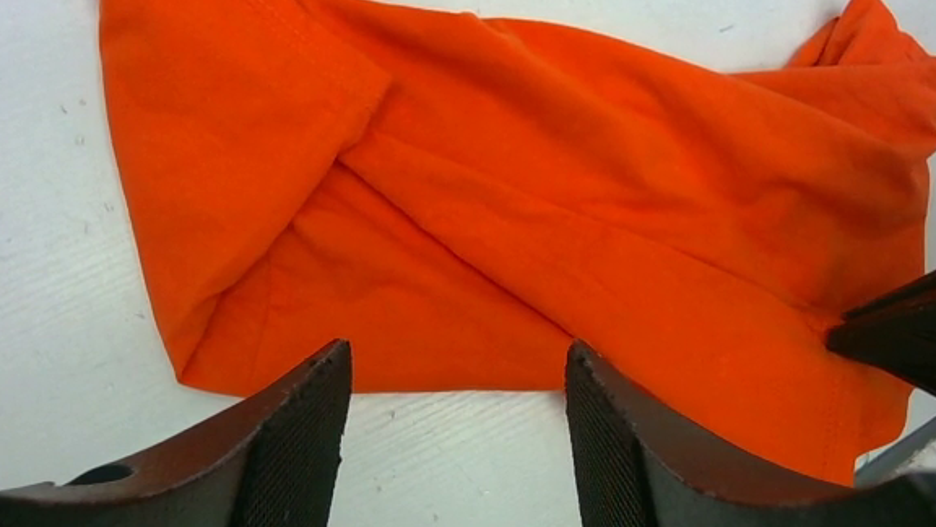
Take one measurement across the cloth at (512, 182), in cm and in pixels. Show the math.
Real size ~ 43.3 cm
Opposite edges: (110, 124), (922, 242)
Apparent size = sqrt((922 - 110)**2 + (242 - 124)**2) = 821 px
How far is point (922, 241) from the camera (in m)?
0.374
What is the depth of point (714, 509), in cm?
5.6
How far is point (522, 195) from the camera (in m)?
0.304
